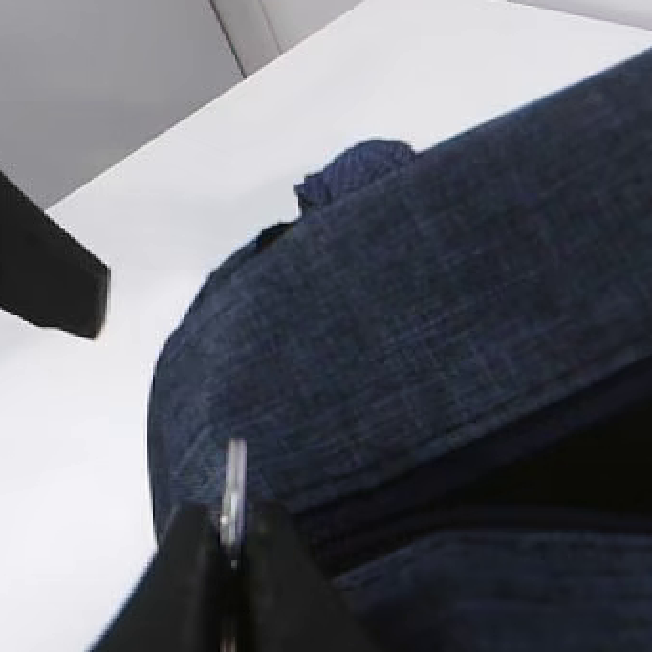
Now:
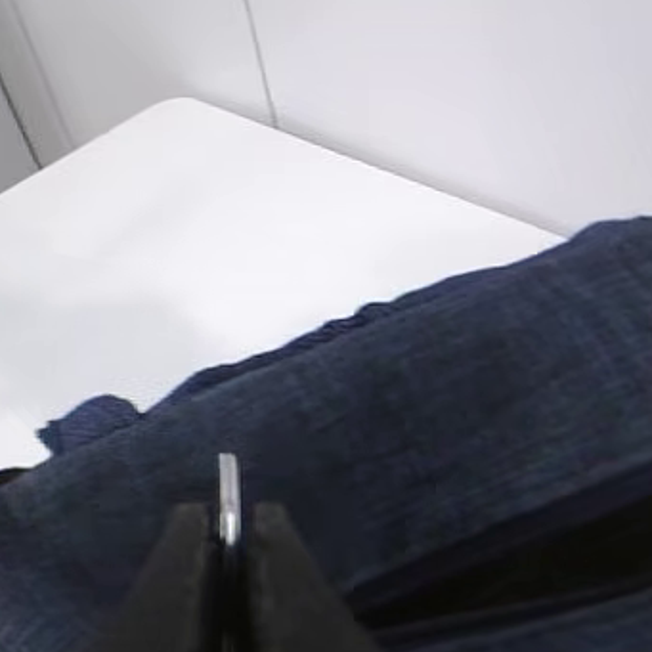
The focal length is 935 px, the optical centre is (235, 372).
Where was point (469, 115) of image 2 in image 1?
out of view
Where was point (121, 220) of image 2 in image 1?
[338, 109]
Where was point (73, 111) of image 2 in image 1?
[281, 15]
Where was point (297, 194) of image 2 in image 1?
[534, 65]
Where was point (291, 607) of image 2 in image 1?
on the gripper
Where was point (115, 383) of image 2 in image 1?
hidden
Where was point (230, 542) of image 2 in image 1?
on the gripper
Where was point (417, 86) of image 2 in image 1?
out of view
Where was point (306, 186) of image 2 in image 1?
[545, 56]
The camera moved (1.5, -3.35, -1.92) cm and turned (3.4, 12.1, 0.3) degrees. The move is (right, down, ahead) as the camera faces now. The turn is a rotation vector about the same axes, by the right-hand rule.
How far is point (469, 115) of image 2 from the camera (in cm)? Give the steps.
Match in image 1: out of view, so can't triangulate
Depth by eye ≈ 55.9 cm
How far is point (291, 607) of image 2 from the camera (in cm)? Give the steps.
Match in image 1: it moves with the camera, so can't triangulate
Depth by eye ≈ 9.2 cm
